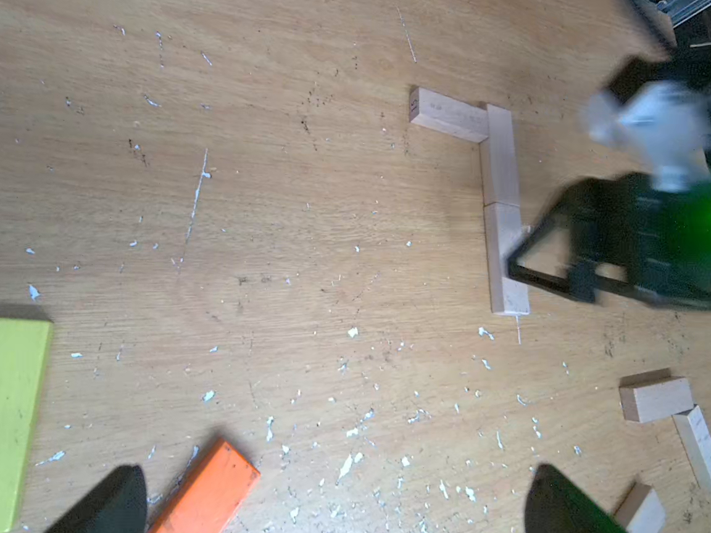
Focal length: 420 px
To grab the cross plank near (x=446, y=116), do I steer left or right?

right

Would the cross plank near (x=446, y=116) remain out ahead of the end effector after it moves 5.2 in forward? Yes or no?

yes

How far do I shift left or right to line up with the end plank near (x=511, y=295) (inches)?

right by 6.1

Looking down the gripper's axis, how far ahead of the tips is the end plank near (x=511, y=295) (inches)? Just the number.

9.1

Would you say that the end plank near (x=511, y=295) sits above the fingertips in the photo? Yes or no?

yes

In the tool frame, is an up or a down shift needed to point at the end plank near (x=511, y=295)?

down

